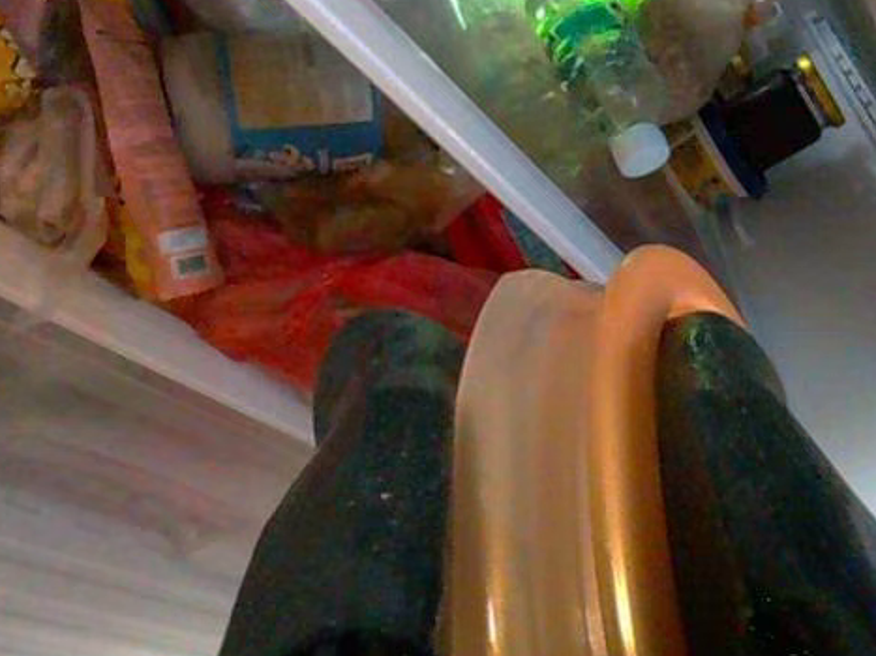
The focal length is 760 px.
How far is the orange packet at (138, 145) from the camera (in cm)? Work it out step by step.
Actual size: about 2.9 cm
Edges: (112, 154), (172, 135)
Apparent size = sqrt((172 - 112)^2 + (154 - 135)^2) = 63 px
Distance from the camera = focal length * actual size / apparent size = 760 * 2.9 / 63 = 35.0 cm
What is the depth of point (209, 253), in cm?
38.5
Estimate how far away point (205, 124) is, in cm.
39.1
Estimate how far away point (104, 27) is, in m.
0.349
